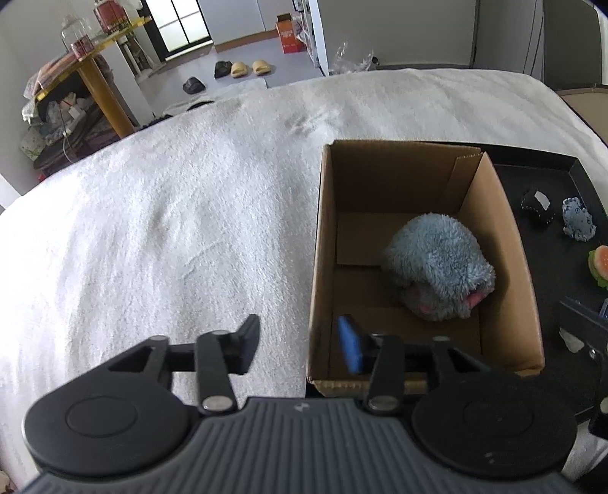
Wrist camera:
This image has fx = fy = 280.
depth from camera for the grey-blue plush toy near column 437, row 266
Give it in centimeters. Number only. 17.2
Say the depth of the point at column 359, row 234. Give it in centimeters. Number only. 26.5
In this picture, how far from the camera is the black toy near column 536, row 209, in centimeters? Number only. 23.7
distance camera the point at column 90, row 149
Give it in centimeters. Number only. 90.0
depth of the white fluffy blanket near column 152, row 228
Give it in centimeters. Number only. 35.1
